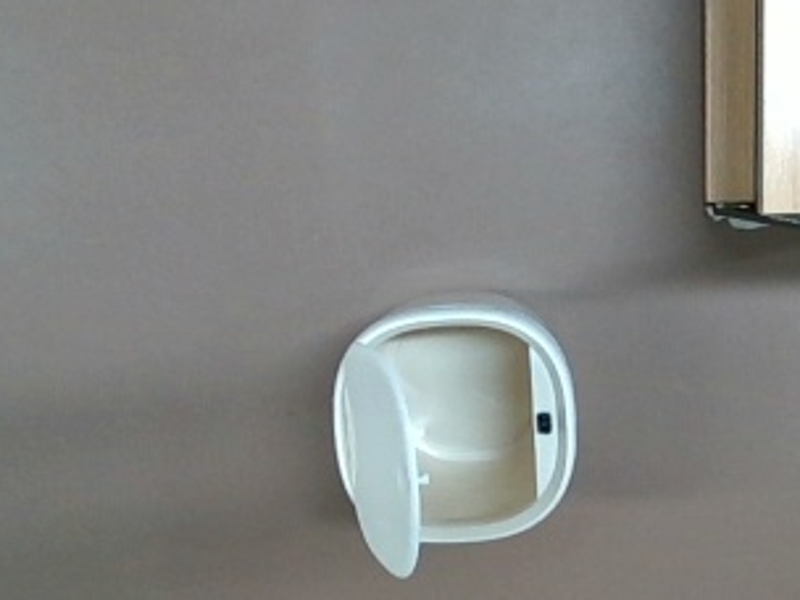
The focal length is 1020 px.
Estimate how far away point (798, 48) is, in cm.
51.2
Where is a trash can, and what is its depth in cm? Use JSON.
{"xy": [475, 425], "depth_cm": 69.5}
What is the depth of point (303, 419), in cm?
70.1
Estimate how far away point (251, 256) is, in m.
0.684
